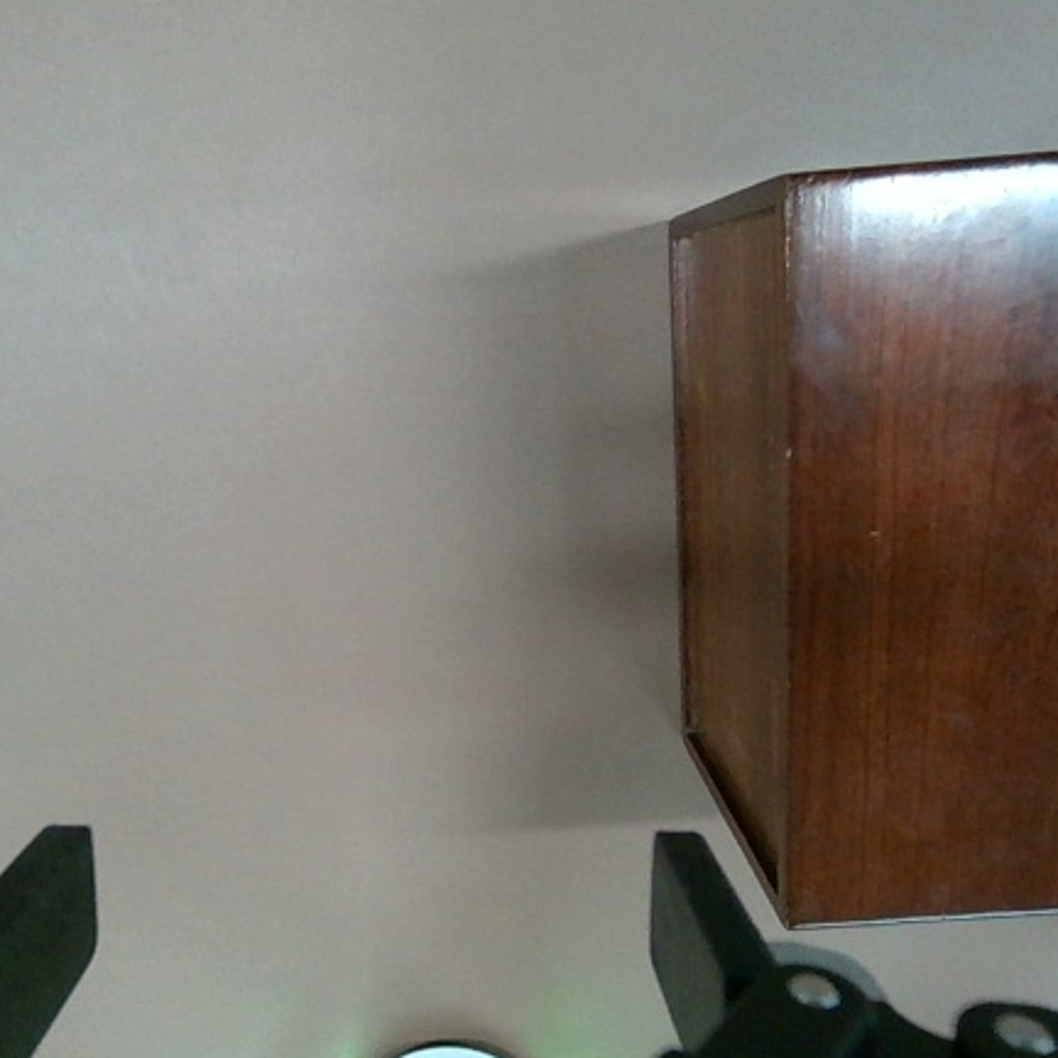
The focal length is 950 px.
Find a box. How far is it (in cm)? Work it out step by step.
Position in the image: (944, 363)
Edges: (937, 164), (958, 911)
Span in the image = √((958 - 937)² + (911 - 164)²) = 747 px
Actual span ≈ 33.7 cm
Distance = focal length × actual span / span in the image = 950 × 33.7 / 747 = 42.9 cm
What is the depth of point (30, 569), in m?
0.643
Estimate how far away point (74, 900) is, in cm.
14.5
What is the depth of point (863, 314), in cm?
38.9
